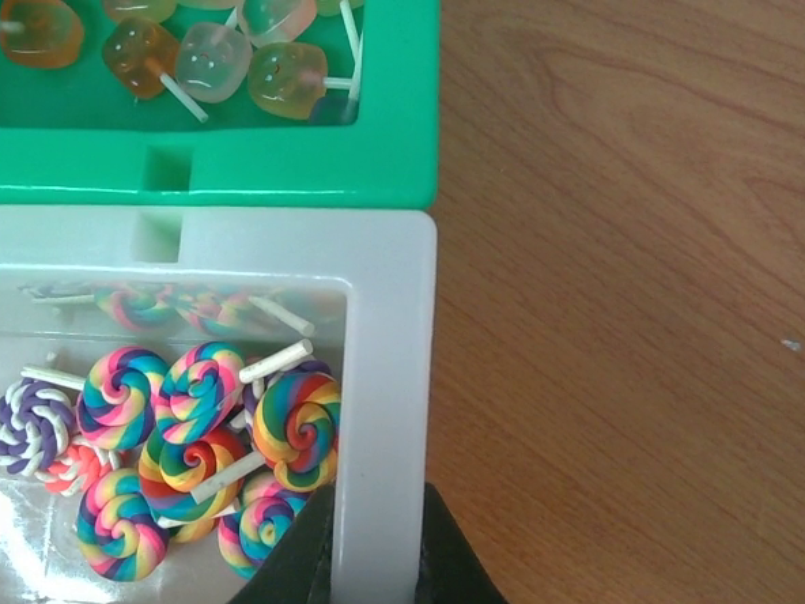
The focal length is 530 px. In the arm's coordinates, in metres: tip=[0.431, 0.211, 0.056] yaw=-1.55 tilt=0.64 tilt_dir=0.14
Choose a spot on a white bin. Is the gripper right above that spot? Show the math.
White bin: at (15, 584)
Spot straight below the gripper: (377, 514)
Gap right in the picture ≈ -0.102 m
Gap up in the picture ≈ -0.028 m
Picture right, in the arm's axes = (cos(yaw), sin(yaw)) = (cos(-1.55), sin(-1.55)) = (0.021, -1.000)
Picture up, in the arm's axes = (-sin(yaw), cos(yaw)) = (1.000, 0.021)
Move = gap right × picture right + gap up × picture up = -0.102 × (0.021, -1.000) + (-0.028) × (1.000, 0.021) = (-0.030, 0.101) m
Goal = tip + move = (0.431, 0.211) + (-0.030, 0.101) = (0.401, 0.312) m
Length of the move = √((-0.030)² + 0.101²) = 0.105 m
Lined up (within 0.02 m)? 0.105 ≥ 0.02, so no
